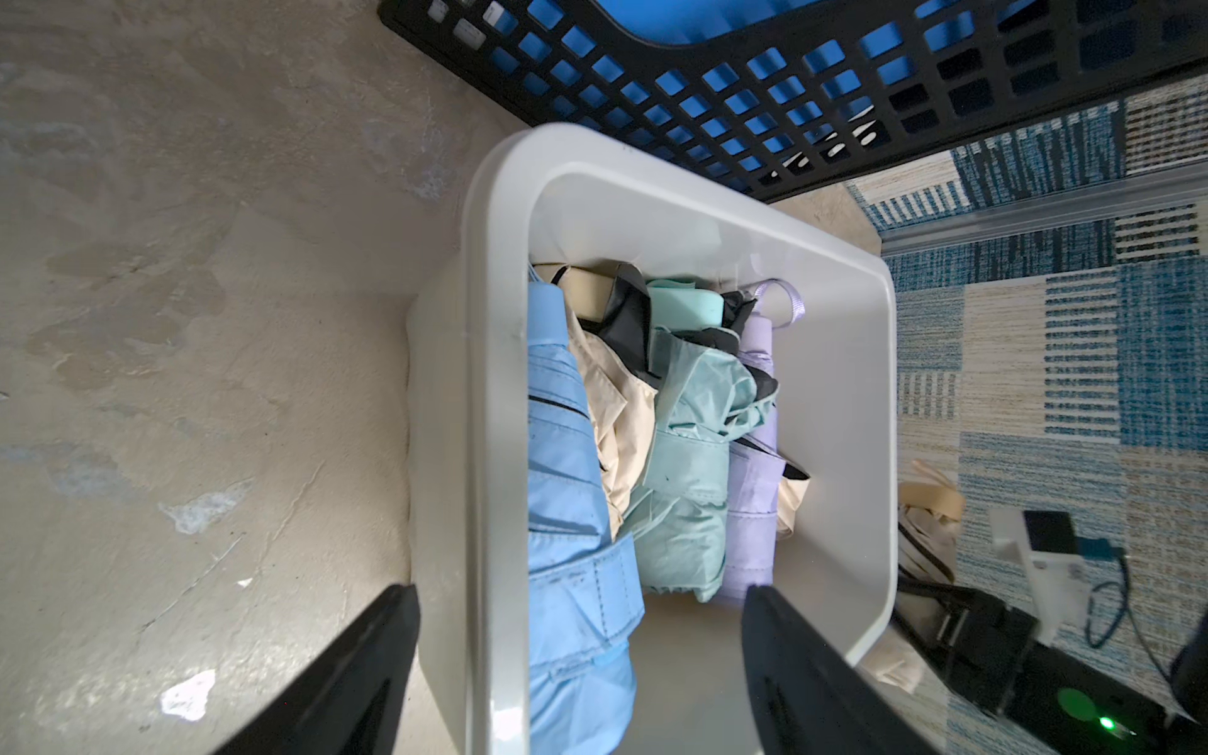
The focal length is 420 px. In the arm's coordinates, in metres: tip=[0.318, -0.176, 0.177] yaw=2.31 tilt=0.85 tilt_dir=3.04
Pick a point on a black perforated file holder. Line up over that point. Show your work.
Black perforated file holder: at (744, 106)
Going straight down, the gripper lands at: (383, 486)
Offset right in the image: about 0.151 m
Offset up in the image: about 0.194 m
Image right, in the arm's axes = (cos(yaw), sin(yaw)) = (cos(2.31), sin(2.31)) = (-0.674, 0.739)
Image up, in the arm's axes = (-sin(yaw), cos(yaw)) = (-0.739, -0.674)
Move = offset right * image right + offset up * image up = 0.151 * (-0.674, 0.739) + 0.194 * (-0.739, -0.674) = (-0.245, -0.019) m
Target = tip + move = (0.318, -0.176) + (-0.245, -0.019) = (0.073, -0.195) m
Length of the move = sqrt((-0.245)^2 + (-0.019)^2) = 0.246 m
Lined up before moving (within 0.02 m)? 0.246 >= 0.02, so no
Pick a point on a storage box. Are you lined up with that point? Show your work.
Storage box: at (572, 197)
Going straight down, the gripper lands at: (383, 486)
Offset right in the image: about 0.016 m
Offset up in the image: about 0.101 m
Image right, in the arm's axes = (cos(yaw), sin(yaw)) = (cos(2.31), sin(2.31)) = (-0.674, 0.739)
Image up, in the arm's axes = (-sin(yaw), cos(yaw)) = (-0.739, -0.674)
Move = offset right * image right + offset up * image up = 0.016 * (-0.674, 0.739) + 0.101 * (-0.739, -0.674) = (-0.085, -0.056) m
Target = tip + move = (0.318, -0.176) + (-0.085, -0.056) = (0.233, -0.232) m
Length of the move = sqrt((-0.085)^2 + (-0.056)^2) = 0.102 m
Lined up (within 0.02 m)? 0.102 >= 0.02, so no
